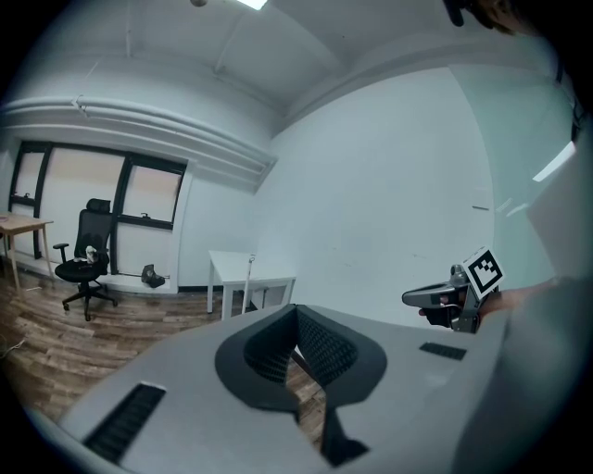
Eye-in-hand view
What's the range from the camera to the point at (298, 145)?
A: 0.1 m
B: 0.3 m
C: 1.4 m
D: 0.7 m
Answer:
C
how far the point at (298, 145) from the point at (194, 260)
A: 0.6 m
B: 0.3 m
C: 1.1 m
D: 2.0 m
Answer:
D
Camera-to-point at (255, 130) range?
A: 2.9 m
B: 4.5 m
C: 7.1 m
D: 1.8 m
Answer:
D
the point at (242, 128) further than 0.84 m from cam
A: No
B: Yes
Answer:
B
